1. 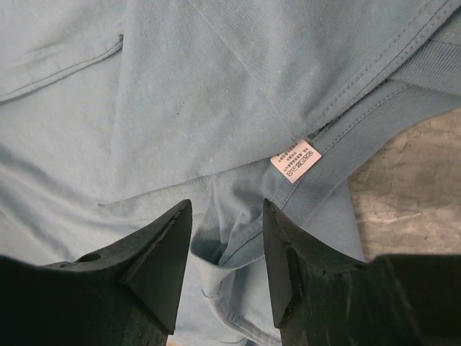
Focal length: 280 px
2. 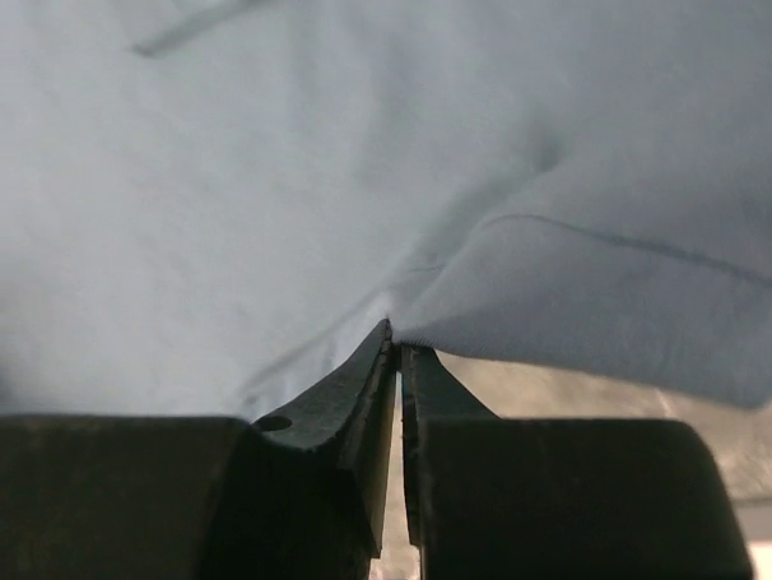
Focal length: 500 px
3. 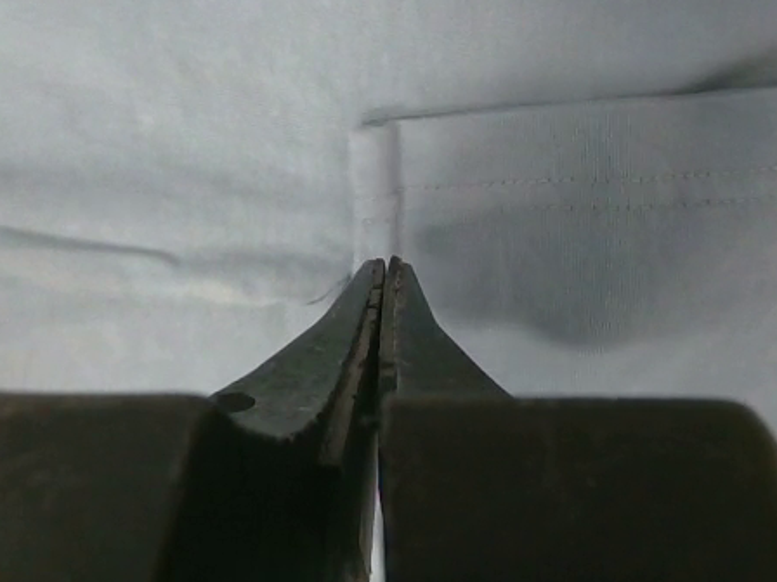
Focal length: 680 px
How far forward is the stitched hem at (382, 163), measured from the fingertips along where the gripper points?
1.1 inches
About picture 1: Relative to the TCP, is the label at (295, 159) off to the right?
yes
